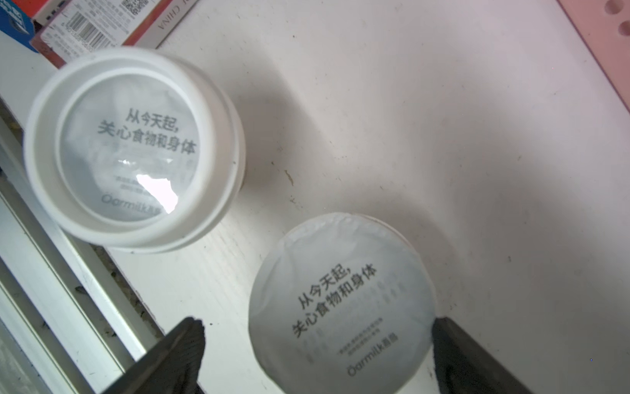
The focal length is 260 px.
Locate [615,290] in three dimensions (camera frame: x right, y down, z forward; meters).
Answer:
(0.199, 0.058, 0.177)

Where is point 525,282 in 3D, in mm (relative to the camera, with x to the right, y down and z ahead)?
(138, 52, 174)

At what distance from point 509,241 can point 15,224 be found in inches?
12.30

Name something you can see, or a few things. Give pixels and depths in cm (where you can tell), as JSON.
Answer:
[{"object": "foil-topped cup", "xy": [340, 311]}, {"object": "lidded yogurt cup", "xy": [132, 146], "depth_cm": 9.7}]

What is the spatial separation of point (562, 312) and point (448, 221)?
95mm

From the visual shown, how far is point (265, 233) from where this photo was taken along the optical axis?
165 millimetres

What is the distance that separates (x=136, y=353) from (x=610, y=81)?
1.148 feet

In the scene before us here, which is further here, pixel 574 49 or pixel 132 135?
pixel 574 49

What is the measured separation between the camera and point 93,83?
3.44 inches

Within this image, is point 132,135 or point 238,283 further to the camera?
point 238,283

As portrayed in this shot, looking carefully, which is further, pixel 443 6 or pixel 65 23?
pixel 443 6

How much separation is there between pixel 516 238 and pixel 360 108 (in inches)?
5.10

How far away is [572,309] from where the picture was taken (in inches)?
6.91

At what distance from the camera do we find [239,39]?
0.531 feet

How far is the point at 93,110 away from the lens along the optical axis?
0.09 meters

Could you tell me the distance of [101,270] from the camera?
6.35 inches

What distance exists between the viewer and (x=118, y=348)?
16.3cm

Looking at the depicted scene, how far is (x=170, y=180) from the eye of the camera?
94 millimetres
